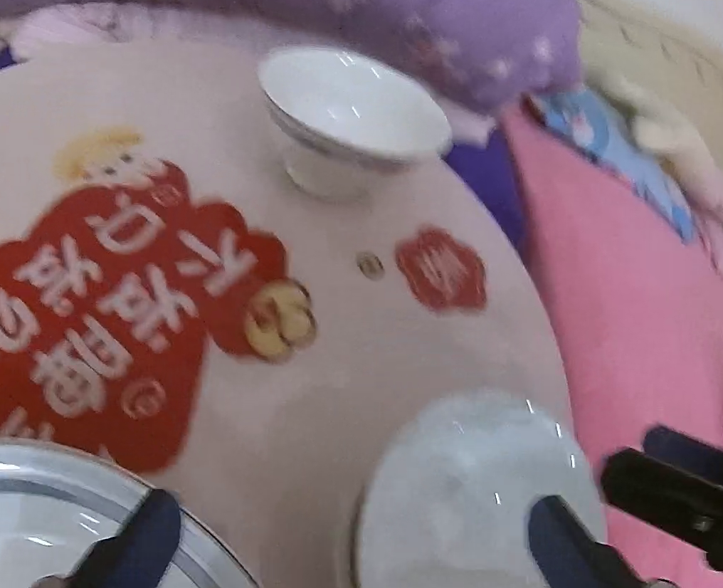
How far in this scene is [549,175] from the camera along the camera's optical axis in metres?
0.911

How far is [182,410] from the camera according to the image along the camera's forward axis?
238mm

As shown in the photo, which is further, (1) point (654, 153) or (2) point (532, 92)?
(1) point (654, 153)

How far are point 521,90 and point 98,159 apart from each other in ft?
2.080

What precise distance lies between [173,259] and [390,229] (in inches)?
6.89

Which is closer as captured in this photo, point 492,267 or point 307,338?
point 307,338

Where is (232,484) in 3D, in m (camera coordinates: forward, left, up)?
(0.226, 0.071, -0.102)

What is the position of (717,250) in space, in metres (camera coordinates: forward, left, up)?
(1.271, -1.274, 0.221)

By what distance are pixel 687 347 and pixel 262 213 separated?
98.3 centimetres

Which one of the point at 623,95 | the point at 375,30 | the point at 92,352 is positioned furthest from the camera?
the point at 623,95

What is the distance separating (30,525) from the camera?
0.145m

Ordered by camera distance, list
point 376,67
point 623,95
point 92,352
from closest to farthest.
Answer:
point 92,352 < point 376,67 < point 623,95

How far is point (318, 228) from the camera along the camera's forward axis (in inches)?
13.69

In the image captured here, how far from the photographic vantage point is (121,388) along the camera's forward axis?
23.1 cm

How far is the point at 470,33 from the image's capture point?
58.6cm

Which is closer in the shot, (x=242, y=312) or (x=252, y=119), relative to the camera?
(x=242, y=312)

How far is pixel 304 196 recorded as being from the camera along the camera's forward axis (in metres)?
0.361

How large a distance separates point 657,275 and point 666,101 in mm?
662

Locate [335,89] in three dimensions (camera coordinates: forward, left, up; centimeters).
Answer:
(36.0, 2.1, 17.5)

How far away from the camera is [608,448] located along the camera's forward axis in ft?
1.850

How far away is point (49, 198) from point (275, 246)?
0.179m

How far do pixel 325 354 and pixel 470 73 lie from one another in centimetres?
56.5

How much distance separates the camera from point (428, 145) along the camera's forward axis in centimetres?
33.5
